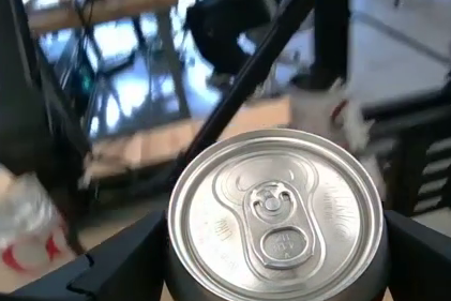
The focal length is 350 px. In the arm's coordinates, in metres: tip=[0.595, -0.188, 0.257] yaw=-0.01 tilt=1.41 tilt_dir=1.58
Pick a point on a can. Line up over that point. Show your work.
Can: pixel (276, 227)
Going straight down, the gripper lands at: (273, 227)
Offset right in the picture ≈ 0.001 m
Offset up in the picture ≈ -0.019 m
Picture right, in the arm's axes = (cos(yaw), sin(yaw)) = (cos(-0.01), sin(-0.01)) = (1.000, -0.010)
Picture up, in the arm's axes = (-sin(yaw), cos(yaw)) = (0.010, 1.000)
Move = offset right × picture right + offset up × picture up = 0.001 × (1.000, -0.010) + (-0.019) × (0.010, 1.000) = (0.001, -0.019) m
Goal = tip + move = (0.595, -0.188) + (0.001, -0.019) = (0.596, -0.207) m
Length of the move = √(0.001² + (-0.019)²) = 0.019 m
Lined up before moving (within 0.02 m)? 0.019 < 0.02, so yes
